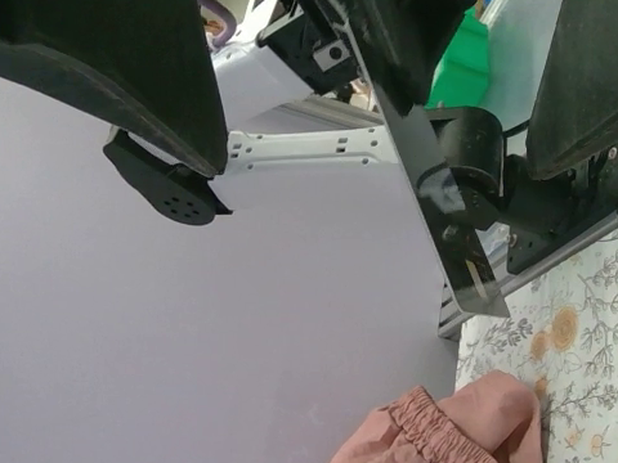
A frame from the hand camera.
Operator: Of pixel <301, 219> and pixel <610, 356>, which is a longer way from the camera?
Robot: Pixel <301, 219>, it's more distant.
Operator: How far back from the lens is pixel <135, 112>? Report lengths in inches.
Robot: Around 3.8 in.
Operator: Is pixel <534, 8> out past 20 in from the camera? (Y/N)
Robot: Y.
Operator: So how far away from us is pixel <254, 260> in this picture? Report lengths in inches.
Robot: 29.6 in from the camera.
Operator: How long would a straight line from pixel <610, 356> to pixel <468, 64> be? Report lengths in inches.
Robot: ~22.0 in
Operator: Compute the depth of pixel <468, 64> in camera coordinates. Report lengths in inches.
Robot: Around 32.0 in.
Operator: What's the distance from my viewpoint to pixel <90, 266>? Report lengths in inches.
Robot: Depth: 28.1 in.
